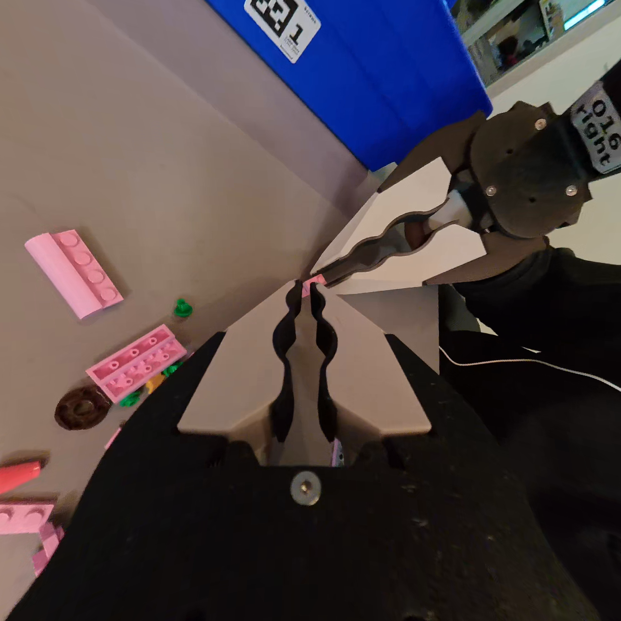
Measured from the camera, the spot at (198, 593) is 1.5 inches away.
Between the spot at (13, 187) and the spot at (353, 6), the nearer to the camera turns out to be the spot at (13, 187).
The spot at (607, 227) has a depth from the camera of 70.5 inches.
The range from the camera to the spot at (570, 230) is 75.5 inches.
The spot at (37, 447) has a depth from the camera of 3.7 inches.
